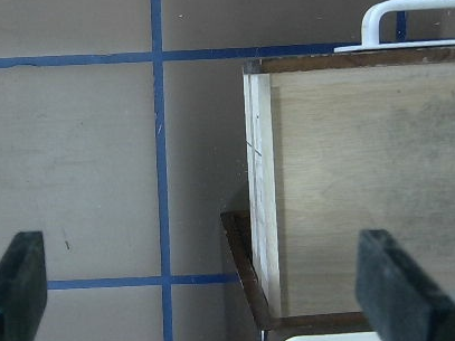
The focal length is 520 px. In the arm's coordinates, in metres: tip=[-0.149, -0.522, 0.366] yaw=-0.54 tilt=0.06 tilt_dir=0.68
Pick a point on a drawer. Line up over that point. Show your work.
Drawer: at (378, 177)
Spot straight below the gripper: (176, 92)
Offset right in the picture ≈ 0.154 m
Offset up in the picture ≈ -0.055 m
Picture right, in the arm's axes = (cos(yaw), sin(yaw)) = (cos(-0.54), sin(-0.54)) = (0.858, -0.514)
Picture up, in the arm's axes = (-sin(yaw), cos(yaw)) = (0.514, 0.858)
Move = offset right × picture right + offset up × picture up = 0.154 × (0.858, -0.514) + (-0.055) × (0.514, 0.858) = (0.104, -0.126) m
Goal = tip + move = (-0.149, -0.522) + (0.104, -0.126) = (-0.045, -0.648) m
Distance to move = √(0.104² + (-0.126)²) = 0.163 m
Already lined up (within 0.02 m)? 0.163 ≥ 0.02, so no
